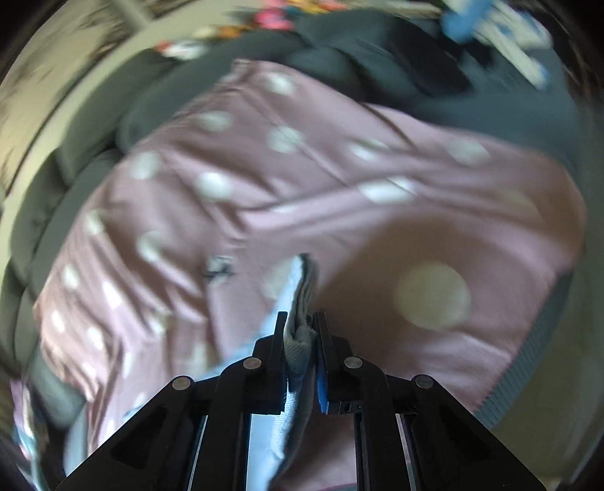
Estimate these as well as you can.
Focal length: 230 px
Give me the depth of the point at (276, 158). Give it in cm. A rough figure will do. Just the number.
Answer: 47
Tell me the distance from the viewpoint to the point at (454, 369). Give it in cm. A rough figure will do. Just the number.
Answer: 14
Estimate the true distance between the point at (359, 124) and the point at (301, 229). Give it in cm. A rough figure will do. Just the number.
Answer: 27
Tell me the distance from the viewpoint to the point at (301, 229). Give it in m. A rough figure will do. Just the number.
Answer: 0.36
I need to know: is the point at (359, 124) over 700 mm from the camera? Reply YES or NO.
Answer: NO
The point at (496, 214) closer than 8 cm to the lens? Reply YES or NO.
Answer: NO
